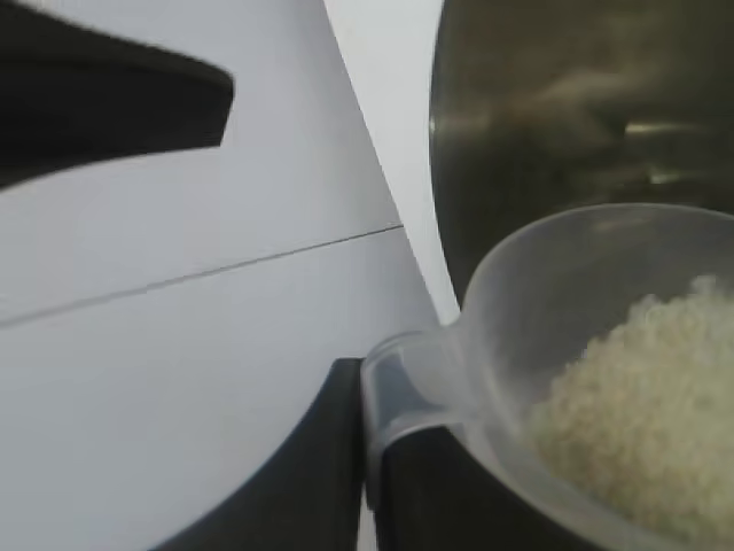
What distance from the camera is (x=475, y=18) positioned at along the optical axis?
0.653ft

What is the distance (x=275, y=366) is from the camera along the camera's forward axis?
48.3cm

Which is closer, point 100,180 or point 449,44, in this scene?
point 449,44

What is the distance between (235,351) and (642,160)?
0.360 meters

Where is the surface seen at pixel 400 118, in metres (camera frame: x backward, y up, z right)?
(-0.395, 0.095, 0.017)

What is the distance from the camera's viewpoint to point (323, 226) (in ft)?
1.785

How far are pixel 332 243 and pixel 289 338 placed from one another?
0.098m

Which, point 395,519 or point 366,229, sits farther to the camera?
point 366,229

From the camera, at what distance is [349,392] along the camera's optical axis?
0.335 ft

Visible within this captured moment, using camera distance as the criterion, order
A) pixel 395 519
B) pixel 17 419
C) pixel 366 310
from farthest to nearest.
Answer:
pixel 366 310
pixel 17 419
pixel 395 519

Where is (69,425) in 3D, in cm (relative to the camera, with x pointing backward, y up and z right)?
(-42.1, -11.6, -21.6)

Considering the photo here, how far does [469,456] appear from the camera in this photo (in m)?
0.083

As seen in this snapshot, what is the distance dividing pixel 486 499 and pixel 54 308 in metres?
0.452

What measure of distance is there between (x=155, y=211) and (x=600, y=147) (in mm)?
394

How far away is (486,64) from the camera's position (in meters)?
0.204

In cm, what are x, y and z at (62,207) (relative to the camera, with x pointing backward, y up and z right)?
(-47.7, 4.3, -25.1)

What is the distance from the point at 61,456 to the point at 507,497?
42.6cm

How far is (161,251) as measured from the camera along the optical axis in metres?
0.487

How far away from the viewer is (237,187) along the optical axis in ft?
1.736

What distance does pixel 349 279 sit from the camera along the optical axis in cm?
53.3

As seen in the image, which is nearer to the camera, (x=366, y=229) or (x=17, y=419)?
(x=17, y=419)

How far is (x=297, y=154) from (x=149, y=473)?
0.299 metres

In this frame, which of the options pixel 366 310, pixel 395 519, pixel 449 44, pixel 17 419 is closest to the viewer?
pixel 395 519
